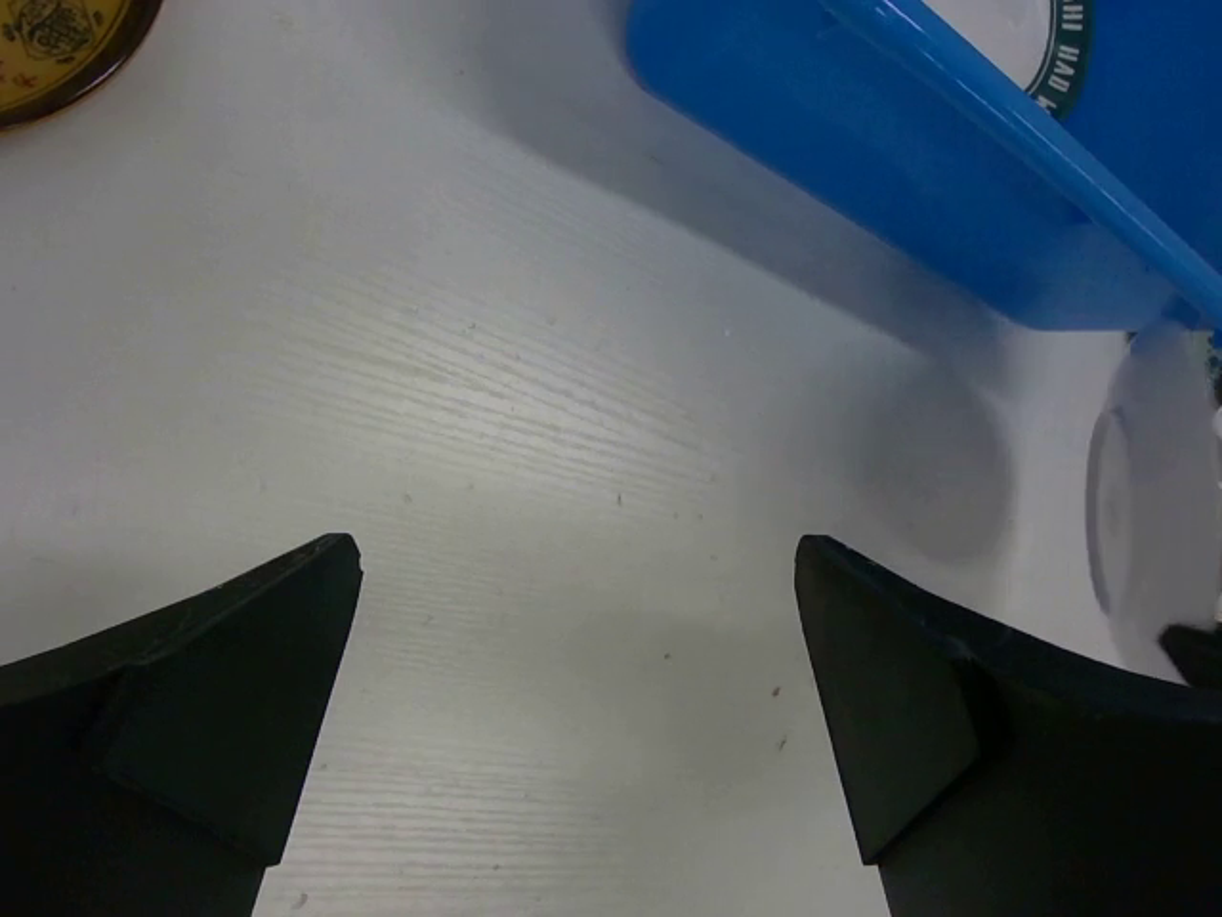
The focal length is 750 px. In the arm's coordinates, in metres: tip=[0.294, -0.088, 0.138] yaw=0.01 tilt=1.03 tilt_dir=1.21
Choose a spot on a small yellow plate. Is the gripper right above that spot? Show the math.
Small yellow plate: at (62, 46)
Where the gripper would land: (404, 528)
Offset right in the picture ~ -0.101 m
Offset up in the picture ~ 0.138 m
Picture right, in the arm's axes = (cos(yaw), sin(yaw)) = (cos(0.01), sin(0.01)) = (1.000, 0.010)
Picture up, in the arm's axes = (-sin(yaw), cos(yaw)) = (-0.010, 1.000)
Move = offset right * picture right + offset up * picture up = -0.101 * (1.000, 0.010) + 0.138 * (-0.010, 1.000) = (-0.102, 0.137) m
Goal = tip + move = (0.294, -0.088) + (-0.102, 0.137) = (0.192, 0.049) m
Length of the move = sqrt((-0.102)**2 + 0.137**2) = 0.171 m
Lined up (within 0.02 m)? 0.171 >= 0.02, so no
